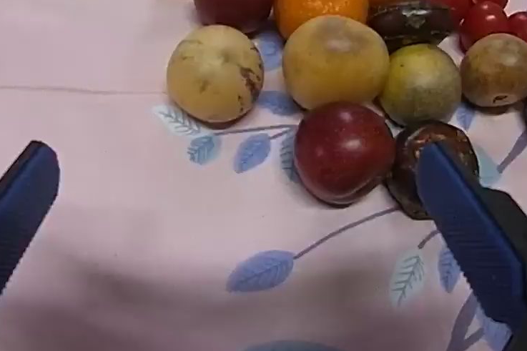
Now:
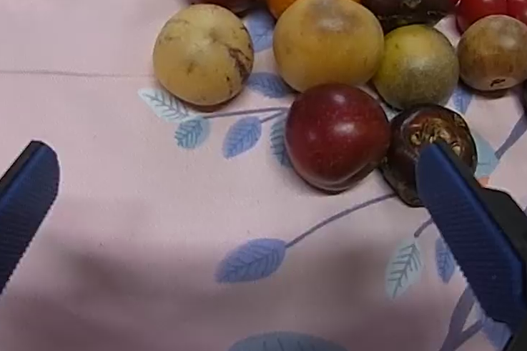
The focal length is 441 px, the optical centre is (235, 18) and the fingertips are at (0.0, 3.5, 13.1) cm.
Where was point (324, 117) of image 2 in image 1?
[332, 134]
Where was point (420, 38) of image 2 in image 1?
[424, 57]
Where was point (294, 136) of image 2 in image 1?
[302, 152]
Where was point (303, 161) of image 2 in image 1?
[311, 176]
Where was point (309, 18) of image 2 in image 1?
[318, 39]
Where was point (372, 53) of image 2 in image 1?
[378, 73]
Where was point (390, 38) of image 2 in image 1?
[395, 57]
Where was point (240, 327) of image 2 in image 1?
[249, 334]
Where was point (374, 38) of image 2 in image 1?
[380, 58]
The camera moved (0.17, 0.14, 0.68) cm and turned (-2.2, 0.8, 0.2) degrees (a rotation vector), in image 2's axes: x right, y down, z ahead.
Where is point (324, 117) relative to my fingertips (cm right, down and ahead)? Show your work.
In image 1: (332, 134)
Lens distortion: small
Corrected for the turn = (332, 134) rotated by (2.2, -0.8, -0.2) degrees = (325, 115)
Parallax in y = 115 - 117 = -2 px, too small to triangulate
Depth by eye ~ 14.4 cm
Right of the camera ~ 3.0 cm
Down from the camera ~ 3.4 cm
From the fingertips = (right, down, depth) - fingertips = (3.0, 3.4, 14.4) - (0.0, 3.5, 13.1) = (3.0, -0.1, 1.3) cm
Between the fingers? maybe
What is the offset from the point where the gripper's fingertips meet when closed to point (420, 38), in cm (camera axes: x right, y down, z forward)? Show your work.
In image 1: (424, 57)
Lens distortion: too large to triangulate
Depth by eye ~ 17.8 cm
Right of the camera ~ 8.0 cm
Down from the camera ~ 0.9 cm
From the fingertips = (right, down, depth) - fingertips = (8.0, 0.9, 17.8) - (0.0, 3.5, 13.1) = (8.0, -2.6, 4.7) cm
Between the fingers? no
